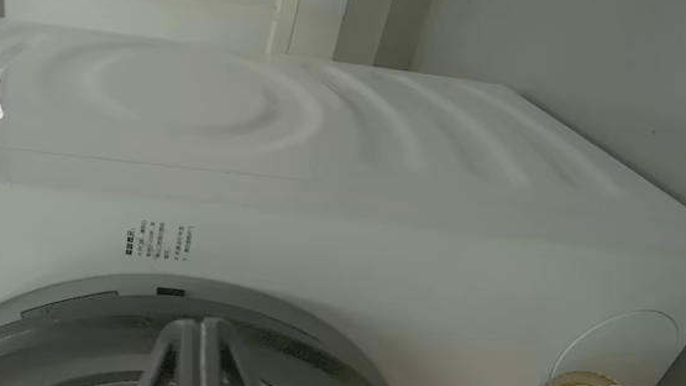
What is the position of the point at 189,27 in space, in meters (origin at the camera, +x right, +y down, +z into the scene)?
(-0.306, -0.334, 1.208)

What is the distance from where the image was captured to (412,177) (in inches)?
19.99

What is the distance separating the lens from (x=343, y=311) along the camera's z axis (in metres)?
0.47

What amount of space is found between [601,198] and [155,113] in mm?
370

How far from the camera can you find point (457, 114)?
68.8 centimetres

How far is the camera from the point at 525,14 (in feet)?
3.08

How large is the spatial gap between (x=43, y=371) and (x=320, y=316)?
21.2 centimetres

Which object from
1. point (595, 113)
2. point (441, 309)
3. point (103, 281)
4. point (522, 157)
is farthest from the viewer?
point (595, 113)

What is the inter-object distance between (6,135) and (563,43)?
0.68 metres

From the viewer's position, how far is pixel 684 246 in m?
0.52

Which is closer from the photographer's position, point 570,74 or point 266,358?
point 266,358

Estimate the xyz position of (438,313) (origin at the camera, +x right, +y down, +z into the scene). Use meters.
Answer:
(0.068, 0.092, 0.490)

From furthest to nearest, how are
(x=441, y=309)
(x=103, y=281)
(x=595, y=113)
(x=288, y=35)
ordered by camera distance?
(x=288, y=35)
(x=595, y=113)
(x=441, y=309)
(x=103, y=281)

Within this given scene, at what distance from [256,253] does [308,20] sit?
3.048ft

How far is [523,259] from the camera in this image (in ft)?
1.58

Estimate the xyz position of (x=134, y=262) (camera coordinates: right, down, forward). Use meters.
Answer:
(-0.146, 0.048, 0.408)

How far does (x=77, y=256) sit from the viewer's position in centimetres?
39.6

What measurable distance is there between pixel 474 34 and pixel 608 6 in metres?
0.28

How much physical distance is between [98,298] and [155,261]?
4.8 centimetres

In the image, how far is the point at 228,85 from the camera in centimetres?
61.3

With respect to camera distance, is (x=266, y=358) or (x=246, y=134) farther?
(x=246, y=134)

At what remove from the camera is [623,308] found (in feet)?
1.73

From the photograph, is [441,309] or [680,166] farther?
[680,166]
